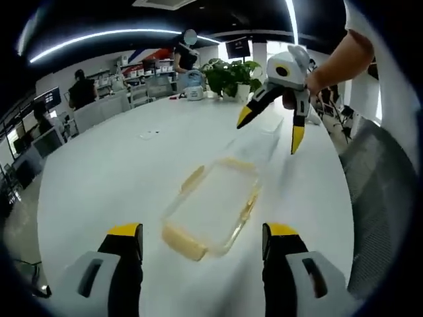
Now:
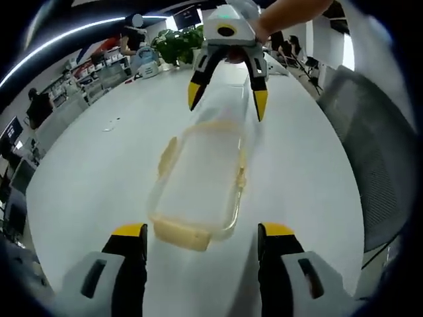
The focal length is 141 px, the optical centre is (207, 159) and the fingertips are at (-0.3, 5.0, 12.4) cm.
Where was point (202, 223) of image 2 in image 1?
[203, 238]
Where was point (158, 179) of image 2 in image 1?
[178, 195]
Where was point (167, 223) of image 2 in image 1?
[174, 230]
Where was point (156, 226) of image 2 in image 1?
[165, 230]
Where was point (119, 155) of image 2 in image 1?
[149, 164]
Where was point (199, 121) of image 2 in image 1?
[227, 156]
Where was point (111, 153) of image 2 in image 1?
[142, 160]
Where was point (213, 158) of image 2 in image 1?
[229, 191]
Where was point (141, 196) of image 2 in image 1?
[160, 204]
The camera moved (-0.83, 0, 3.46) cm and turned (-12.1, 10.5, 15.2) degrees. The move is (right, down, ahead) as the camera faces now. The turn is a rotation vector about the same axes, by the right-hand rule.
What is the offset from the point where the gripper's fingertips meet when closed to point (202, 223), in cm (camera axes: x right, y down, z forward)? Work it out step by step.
In image 1: (203, 238)
Lens distortion: too large to triangulate
Depth by eye ~ 14.3 cm
Right of the camera ~ -0.5 cm
Down from the camera ~ 7.0 cm
Offset = (right, down, depth) - fingertips = (-0.5, 7.0, 14.3) - (-0.3, 5.0, 12.4) = (-0.2, 2.0, 1.9) cm
Between the fingers? no
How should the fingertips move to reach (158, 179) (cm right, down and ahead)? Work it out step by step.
In image 1: (178, 195)
Lens distortion: small
Corrected for the turn = (178, 195) rotated by (12.1, -10.5, -15.2) degrees = (158, 176)
Disparity in y = 176 - 179 = -3 px, too small to triangulate
Depth by eye ~ 19.0 cm
Right of the camera ~ -7.0 cm
Down from the camera ~ 2.8 cm
Offset = (right, down, depth) - fingertips = (-7.0, 2.8, 19.0) - (-0.3, 5.0, 12.4) = (-6.7, -2.2, 6.6) cm
Between the fingers? no
